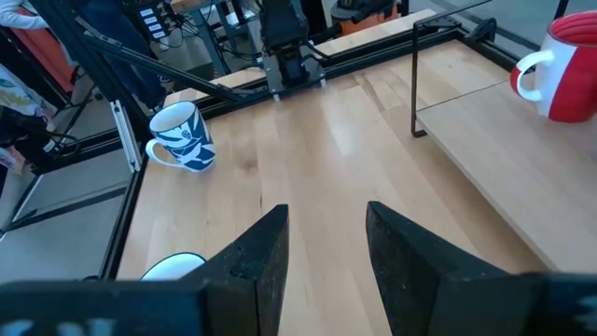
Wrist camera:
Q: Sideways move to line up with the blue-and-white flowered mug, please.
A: About 8.0in left.
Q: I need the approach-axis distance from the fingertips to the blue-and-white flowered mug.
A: It's 15.0in.
